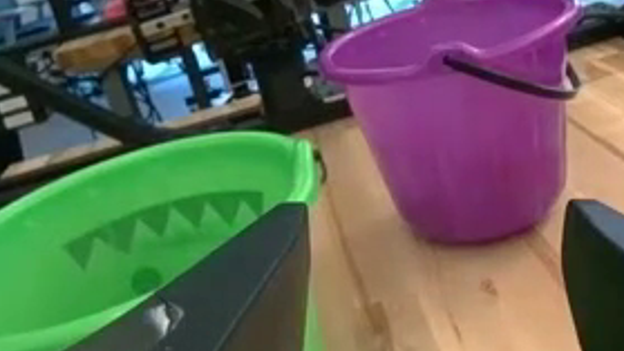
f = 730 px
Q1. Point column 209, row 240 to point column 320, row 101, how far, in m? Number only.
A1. 0.401

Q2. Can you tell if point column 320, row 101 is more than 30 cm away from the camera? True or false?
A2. true

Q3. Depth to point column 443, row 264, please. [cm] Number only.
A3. 45.2

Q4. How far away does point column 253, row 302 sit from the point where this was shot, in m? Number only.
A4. 0.076

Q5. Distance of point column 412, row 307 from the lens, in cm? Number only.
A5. 42.4

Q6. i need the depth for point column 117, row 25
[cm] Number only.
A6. 186.7

